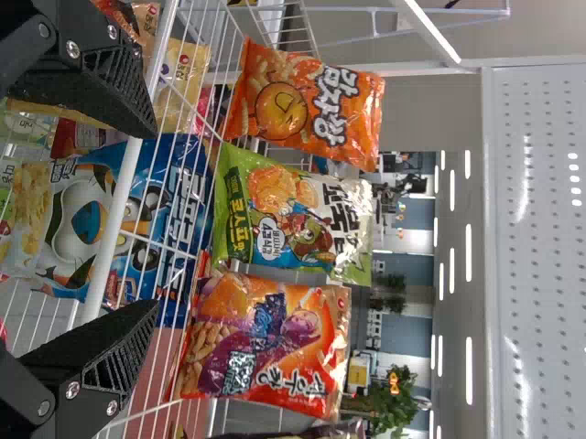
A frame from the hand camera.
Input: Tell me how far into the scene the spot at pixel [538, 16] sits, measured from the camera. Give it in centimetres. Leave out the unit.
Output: 164.5
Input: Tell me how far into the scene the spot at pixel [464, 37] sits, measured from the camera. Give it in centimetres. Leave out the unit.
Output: 172.7
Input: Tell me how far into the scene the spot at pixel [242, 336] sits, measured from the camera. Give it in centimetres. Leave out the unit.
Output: 42.1
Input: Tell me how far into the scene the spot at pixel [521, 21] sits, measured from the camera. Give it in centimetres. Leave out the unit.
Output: 166.6
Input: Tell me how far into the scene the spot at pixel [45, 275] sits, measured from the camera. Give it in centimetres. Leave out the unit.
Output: 46.3
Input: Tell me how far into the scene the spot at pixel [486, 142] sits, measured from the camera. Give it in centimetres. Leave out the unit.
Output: 49.6
